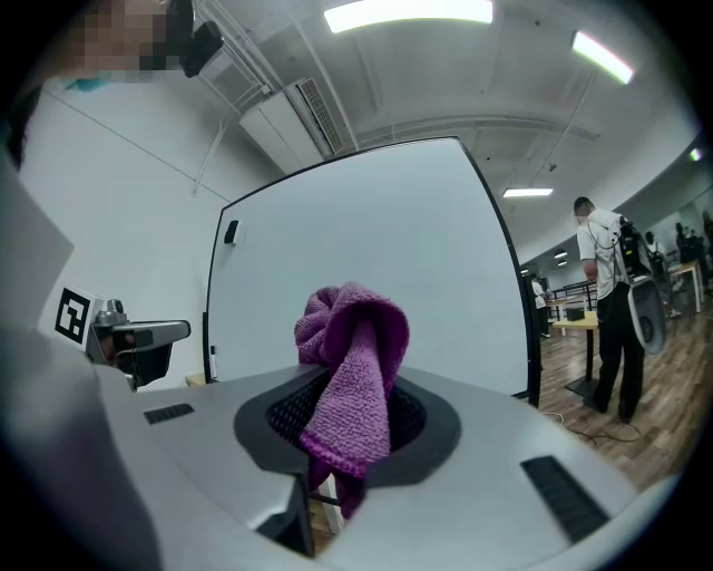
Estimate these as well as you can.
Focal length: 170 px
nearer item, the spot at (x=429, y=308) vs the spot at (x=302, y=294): The spot at (x=429, y=308)
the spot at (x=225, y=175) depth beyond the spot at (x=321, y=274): 68.6 cm
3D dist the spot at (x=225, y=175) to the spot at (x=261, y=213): 117.7 cm
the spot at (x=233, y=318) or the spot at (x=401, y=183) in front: The spot at (x=401, y=183)
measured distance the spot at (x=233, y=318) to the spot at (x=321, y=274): 41.7 cm
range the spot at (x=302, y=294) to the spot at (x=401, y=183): 46.5 cm
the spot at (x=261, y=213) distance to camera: 63.4 cm
